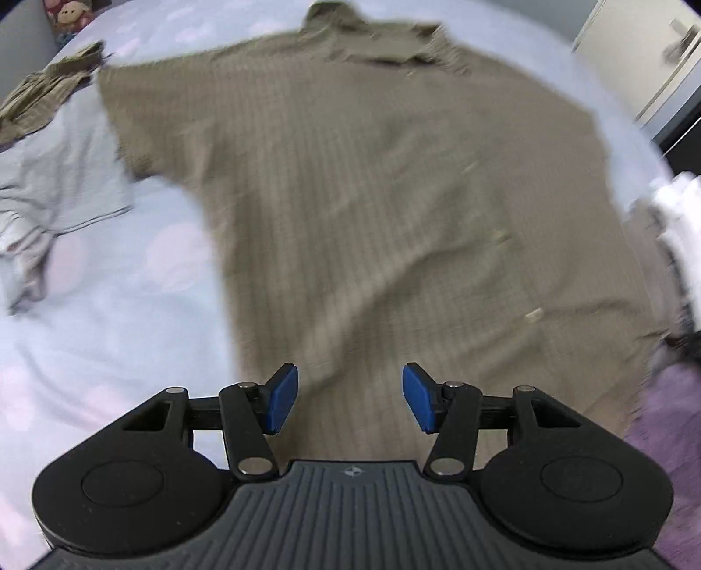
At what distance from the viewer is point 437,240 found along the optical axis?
0.971 feet

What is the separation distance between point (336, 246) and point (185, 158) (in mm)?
193

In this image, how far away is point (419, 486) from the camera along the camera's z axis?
50mm

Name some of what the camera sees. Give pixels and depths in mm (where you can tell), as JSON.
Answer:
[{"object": "pale grey garment", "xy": [57, 188]}, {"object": "lilac sheet", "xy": [109, 307], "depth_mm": 229}]

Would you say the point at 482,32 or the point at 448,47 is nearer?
the point at 448,47

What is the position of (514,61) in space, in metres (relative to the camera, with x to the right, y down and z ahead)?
(0.347, -0.512, 0.516)

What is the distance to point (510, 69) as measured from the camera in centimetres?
44.5

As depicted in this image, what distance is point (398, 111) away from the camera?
350mm

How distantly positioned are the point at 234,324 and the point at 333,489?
202 millimetres

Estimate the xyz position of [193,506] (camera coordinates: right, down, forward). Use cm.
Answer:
(-2.7, 3.6, 4.1)

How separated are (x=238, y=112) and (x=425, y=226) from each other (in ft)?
0.831

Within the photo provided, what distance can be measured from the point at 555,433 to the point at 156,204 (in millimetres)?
346

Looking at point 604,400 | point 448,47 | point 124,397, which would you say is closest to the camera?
point 124,397

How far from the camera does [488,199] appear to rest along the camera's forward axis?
333mm

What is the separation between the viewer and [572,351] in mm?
285

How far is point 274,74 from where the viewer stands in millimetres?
346

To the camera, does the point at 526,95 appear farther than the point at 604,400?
Yes

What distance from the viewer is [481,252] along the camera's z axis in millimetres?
304
